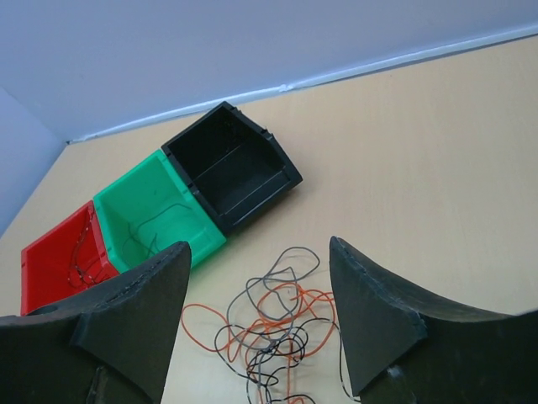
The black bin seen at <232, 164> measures 11.8 cm across.
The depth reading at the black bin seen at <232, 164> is 52.3 cm.
